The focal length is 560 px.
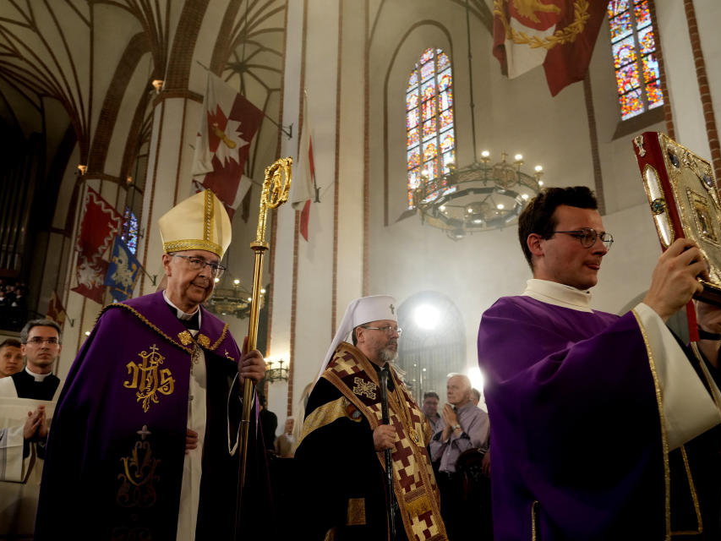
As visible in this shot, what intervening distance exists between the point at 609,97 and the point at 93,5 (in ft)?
40.6

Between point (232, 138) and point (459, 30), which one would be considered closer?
point (232, 138)

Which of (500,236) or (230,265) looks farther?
(230,265)

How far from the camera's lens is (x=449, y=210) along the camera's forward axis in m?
10.5

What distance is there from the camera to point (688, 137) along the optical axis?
167 inches

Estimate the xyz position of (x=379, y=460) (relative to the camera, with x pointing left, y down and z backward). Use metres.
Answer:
(-0.10, 0.99, -2.94)

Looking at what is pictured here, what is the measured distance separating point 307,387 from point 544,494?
5.71 m

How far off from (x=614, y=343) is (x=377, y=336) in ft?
7.98

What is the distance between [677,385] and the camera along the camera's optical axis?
1.08 m

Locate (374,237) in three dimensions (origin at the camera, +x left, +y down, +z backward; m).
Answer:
(-0.31, -0.71, -12.02)

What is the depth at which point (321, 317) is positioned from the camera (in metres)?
7.17

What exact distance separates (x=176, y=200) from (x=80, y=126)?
7.62 m

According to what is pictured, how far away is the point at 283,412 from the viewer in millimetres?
7150

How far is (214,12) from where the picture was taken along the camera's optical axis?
11.6 m

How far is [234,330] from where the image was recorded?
50.2 feet

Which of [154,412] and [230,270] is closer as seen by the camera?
[154,412]

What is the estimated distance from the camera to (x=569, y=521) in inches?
43.7

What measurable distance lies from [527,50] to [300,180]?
2923mm

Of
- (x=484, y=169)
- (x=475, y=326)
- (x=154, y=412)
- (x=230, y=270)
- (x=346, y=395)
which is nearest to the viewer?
(x=154, y=412)

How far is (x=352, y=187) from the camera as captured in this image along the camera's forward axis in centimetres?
787

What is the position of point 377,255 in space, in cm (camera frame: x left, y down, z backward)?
(-36, -31, -1182)

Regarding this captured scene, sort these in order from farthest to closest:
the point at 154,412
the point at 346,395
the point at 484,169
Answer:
the point at 484,169
the point at 346,395
the point at 154,412

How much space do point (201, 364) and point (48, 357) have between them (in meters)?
1.46
